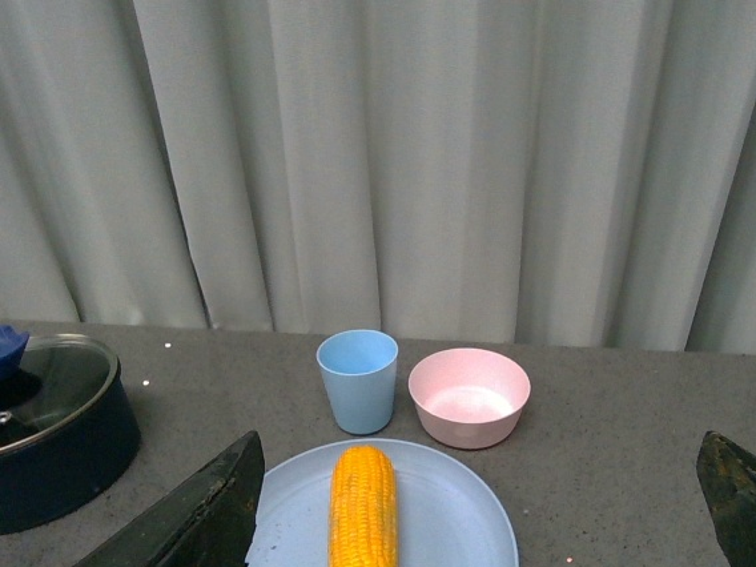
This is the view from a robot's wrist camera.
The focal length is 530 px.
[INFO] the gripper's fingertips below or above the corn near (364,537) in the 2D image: above
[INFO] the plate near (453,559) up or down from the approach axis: down
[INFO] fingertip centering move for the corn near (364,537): 5 centimeters left / 24 centimeters down
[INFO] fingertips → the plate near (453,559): 34 centimeters
